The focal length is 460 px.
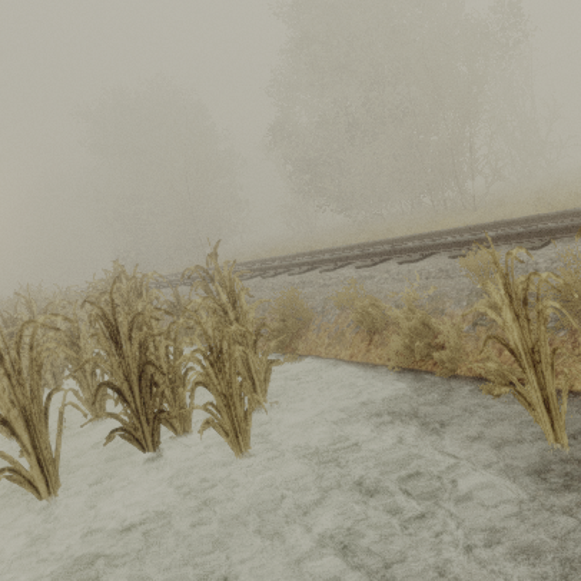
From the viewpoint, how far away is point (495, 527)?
8.95ft

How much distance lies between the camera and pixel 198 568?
10.8 feet

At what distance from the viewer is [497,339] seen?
314 centimetres

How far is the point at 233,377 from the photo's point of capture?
13.8 ft

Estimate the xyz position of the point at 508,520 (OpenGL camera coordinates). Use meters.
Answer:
(1.27, -1.30, -2.73)

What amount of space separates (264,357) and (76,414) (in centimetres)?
390

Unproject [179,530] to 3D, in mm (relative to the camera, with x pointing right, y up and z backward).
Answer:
(-792, -1733, -3775)

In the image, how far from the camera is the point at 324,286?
823 cm

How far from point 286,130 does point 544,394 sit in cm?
2826

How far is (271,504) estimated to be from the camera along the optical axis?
3.68 m

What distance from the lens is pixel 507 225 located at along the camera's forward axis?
7855mm

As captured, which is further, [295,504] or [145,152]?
[145,152]

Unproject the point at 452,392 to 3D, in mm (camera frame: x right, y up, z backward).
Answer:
(1534, -934, -4322)

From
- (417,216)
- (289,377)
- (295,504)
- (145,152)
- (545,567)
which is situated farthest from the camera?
(145,152)

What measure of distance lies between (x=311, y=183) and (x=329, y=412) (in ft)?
68.9

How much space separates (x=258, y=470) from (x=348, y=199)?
23.1 metres

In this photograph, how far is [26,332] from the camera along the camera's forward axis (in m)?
8.71

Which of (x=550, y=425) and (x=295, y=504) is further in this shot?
(x=295, y=504)

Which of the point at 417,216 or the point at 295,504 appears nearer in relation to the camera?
the point at 295,504

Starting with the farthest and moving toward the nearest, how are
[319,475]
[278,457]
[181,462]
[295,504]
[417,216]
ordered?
[417,216], [181,462], [278,457], [319,475], [295,504]

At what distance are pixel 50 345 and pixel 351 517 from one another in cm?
320
